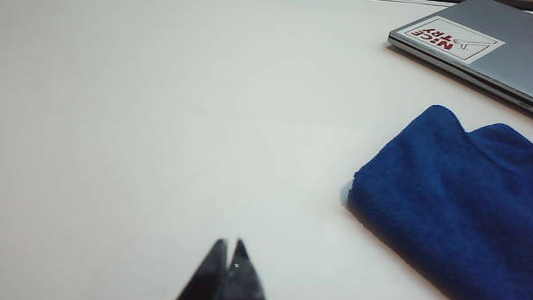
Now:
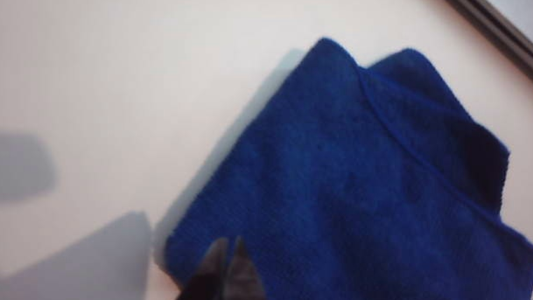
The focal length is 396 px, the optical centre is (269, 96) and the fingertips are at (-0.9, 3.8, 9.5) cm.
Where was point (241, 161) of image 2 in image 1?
[389, 149]
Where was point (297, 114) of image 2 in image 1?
[420, 129]
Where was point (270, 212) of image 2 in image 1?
[410, 171]
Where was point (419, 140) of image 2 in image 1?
[514, 168]
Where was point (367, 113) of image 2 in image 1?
[469, 145]
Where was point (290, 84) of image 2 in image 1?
[413, 121]
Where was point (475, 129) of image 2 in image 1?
out of view
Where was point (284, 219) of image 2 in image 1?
[421, 179]
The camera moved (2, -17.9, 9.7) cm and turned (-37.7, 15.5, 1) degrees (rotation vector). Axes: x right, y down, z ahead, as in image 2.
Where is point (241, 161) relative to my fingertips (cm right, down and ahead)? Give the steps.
In image 1: (389, 149)
Lens distortion: small
With the camera's turn undone = (389, 149) rotated by (37.7, -15.5, -1) degrees = (282, -132)
Parallax in y = -132 - 161 = -293 px
Pixels from centre = -132 - 96 = -228 px
Depth = (focal length * move down - pixels from centre * move ahead) / parallax = (396 * (-17.9) - (-228) * 9.7) / (-293) = (-7088.4 - (-2211.6)) / (-293) = -4876.8 / (-293) = 16.6 cm
Right of the camera = (x - centre x) * depth / focal length = (241 - 269) * 16.6 / 396 = -1.2 cm
Down from the camera = (y - centre y) * depth / focal length = (161 - 96) * 16.6 / 396 = 2.7 cm
Offset = (right, down, depth) - fingertips = (-1.2, 2.7, 16.6) - (-0.9, 3.8, 9.5) = (-0.3, -1.1, 7.1) cm
Between the fingers? no
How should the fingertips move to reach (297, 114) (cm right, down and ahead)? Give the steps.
In image 1: (420, 129)
Lens distortion: small
With the camera's turn undone = (420, 129) rotated by (37.7, -15.5, -1) degrees = (317, -156)
Parallax in y = -156 - 114 = -270 px
Pixels from centre = -156 - 96 = -252 px
Depth = (focal length * move down - pixels from centre * move ahead) / parallax = (396 * (-17.9) - (-252) * 9.7) / (-270) = (-7088.4 - (-2444.4)) / (-270) = -4644 / (-270) = 17.2 cm
Right of the camera = (x - centre x) * depth / focal length = (297 - 269) * 17.2 / 396 = 1.2 cm
Down from the camera = (y - centre y) * depth / focal length = (114 - 96) * 17.2 / 396 = 0.8 cm
Offset = (right, down, depth) - fingertips = (1.2, 0.8, 17.2) - (-0.9, 3.8, 9.5) = (2.1, -3.0, 7.7) cm
Between the fingers? no
